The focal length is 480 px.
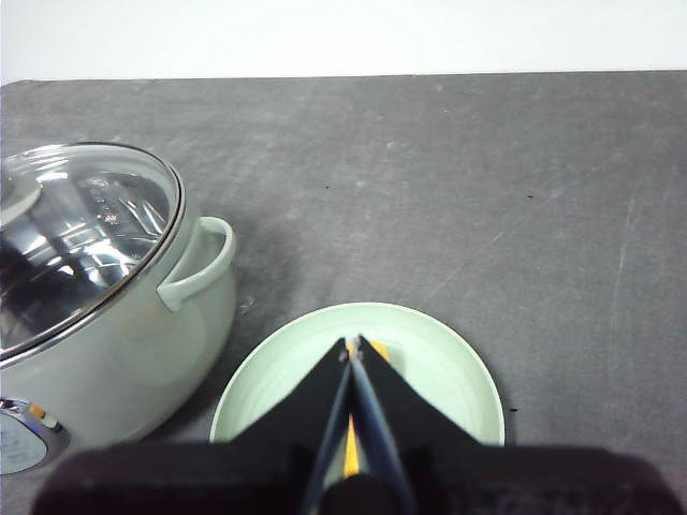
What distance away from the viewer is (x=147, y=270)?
1.024ft

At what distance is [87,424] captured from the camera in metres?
0.31

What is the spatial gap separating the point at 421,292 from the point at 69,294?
1.050 feet

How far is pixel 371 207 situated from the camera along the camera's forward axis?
54.0 cm

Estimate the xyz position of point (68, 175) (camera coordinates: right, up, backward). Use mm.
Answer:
(-248, 71, -426)

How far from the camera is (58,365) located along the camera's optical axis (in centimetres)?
28.2

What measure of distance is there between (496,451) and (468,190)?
50.1 cm

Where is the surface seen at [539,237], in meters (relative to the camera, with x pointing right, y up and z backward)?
(0.180, 0.018, -0.467)

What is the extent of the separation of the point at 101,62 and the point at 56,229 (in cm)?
63.5

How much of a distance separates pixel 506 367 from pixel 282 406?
319 millimetres

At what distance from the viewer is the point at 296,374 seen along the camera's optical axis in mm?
392

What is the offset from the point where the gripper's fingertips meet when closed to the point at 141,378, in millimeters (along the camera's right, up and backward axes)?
(-141, -56, -191)

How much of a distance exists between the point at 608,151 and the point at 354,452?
442 millimetres

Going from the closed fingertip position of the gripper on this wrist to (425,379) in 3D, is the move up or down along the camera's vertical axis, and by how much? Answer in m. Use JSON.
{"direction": "down", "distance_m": 0.069}

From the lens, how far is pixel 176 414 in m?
0.39

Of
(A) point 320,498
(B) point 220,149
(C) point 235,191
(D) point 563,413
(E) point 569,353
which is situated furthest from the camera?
(B) point 220,149

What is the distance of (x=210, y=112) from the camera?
30.45 inches

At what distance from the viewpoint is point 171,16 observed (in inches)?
31.89

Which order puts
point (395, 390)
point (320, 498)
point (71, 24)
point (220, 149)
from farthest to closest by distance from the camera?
point (71, 24) → point (220, 149) → point (395, 390) → point (320, 498)

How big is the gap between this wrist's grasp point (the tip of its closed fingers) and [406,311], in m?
0.27

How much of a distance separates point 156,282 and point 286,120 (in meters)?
0.46

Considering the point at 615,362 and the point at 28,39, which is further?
the point at 28,39

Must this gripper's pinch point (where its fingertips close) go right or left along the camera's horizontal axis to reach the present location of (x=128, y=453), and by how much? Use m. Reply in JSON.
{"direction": "left", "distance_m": 0.025}

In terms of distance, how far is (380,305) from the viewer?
403mm

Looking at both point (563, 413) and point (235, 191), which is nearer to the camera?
point (563, 413)

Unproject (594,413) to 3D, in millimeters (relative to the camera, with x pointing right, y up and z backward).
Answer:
(168, -110, -339)

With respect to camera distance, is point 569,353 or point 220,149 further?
point 220,149
